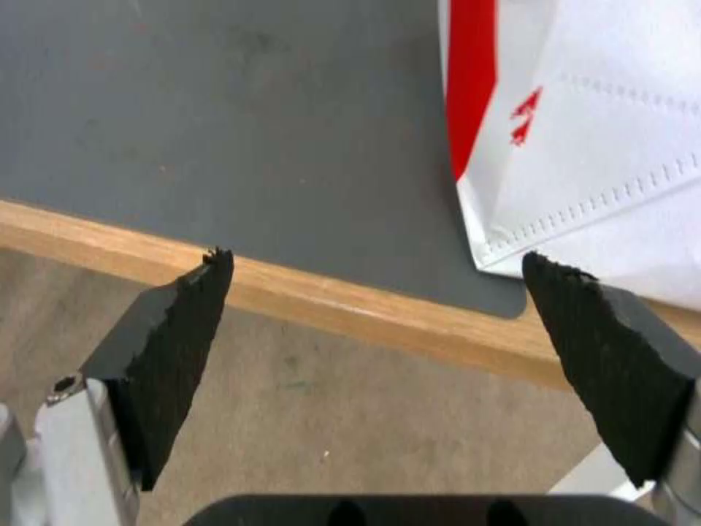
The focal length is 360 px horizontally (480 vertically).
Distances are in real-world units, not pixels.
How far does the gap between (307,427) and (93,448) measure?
898 mm

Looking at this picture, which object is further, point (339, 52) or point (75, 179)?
point (339, 52)

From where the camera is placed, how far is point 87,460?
64 mm

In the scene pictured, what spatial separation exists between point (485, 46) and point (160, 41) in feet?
1.023

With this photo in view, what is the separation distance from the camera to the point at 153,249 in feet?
0.749

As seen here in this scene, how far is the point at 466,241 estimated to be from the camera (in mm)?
260

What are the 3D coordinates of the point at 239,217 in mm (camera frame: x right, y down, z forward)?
(-79, -23, 250)

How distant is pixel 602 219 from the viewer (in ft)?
0.612

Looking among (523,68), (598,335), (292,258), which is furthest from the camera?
(292,258)

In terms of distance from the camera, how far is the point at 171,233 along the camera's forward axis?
236 mm

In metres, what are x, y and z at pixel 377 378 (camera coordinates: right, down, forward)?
(0.071, 0.245, 0.997)

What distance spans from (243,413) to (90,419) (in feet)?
2.987

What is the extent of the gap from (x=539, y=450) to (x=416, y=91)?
913mm

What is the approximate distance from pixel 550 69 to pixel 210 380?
955mm

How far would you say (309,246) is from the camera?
244 millimetres

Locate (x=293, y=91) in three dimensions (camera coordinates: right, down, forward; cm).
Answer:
(-5.4, -11.9, 33.1)

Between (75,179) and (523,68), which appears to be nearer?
(523,68)

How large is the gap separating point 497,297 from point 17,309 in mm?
1295

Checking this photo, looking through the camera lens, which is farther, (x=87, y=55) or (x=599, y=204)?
(x=87, y=55)

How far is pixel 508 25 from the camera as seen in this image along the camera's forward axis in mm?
168

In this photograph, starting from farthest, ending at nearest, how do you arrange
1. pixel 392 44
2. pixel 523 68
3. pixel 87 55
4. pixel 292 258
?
pixel 392 44, pixel 87 55, pixel 292 258, pixel 523 68

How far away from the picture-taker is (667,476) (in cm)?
7.7

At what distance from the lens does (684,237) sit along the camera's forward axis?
18.2 cm
